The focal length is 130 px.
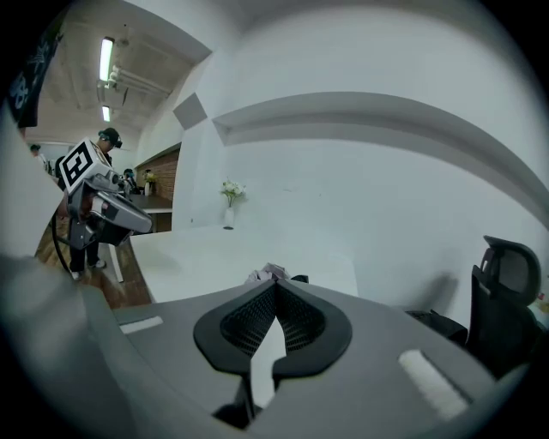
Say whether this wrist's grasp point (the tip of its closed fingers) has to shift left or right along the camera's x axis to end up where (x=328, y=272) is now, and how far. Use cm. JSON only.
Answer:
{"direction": "right", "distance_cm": 20.5}

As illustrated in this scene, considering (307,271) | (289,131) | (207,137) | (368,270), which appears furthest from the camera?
(207,137)

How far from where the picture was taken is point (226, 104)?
648mm

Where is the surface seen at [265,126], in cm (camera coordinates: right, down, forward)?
(-6.0, -55.9, 70.3)

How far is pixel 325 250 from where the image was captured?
1.936ft

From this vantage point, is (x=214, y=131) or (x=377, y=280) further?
(x=214, y=131)

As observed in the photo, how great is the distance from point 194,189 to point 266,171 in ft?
1.66

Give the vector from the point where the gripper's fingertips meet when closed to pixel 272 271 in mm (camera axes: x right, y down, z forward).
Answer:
(0, 76, 186)

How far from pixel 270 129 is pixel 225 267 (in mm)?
763

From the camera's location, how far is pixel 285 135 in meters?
0.65

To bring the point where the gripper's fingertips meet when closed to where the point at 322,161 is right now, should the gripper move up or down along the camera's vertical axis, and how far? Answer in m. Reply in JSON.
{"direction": "up", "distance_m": 0.318}

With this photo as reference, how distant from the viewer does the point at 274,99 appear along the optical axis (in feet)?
1.64

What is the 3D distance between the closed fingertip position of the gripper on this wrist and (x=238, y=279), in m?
0.27

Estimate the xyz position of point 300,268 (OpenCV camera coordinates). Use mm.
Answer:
(91, 187, 441)

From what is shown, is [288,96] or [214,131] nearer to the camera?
[288,96]

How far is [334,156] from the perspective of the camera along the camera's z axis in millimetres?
542

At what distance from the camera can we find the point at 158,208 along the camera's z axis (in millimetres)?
1093

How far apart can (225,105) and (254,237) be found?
855mm

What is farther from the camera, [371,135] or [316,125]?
[316,125]

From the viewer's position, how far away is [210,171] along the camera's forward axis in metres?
0.85

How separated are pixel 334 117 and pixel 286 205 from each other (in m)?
0.52

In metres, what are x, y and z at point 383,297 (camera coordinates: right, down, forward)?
(0.521, 0.390, 0.451)

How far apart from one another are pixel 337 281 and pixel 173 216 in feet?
4.21

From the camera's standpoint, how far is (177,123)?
3.807ft

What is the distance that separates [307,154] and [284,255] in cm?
49.7

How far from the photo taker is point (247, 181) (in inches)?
31.00

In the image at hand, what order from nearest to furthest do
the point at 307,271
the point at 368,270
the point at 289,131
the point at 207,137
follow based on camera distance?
the point at 307,271, the point at 368,270, the point at 289,131, the point at 207,137
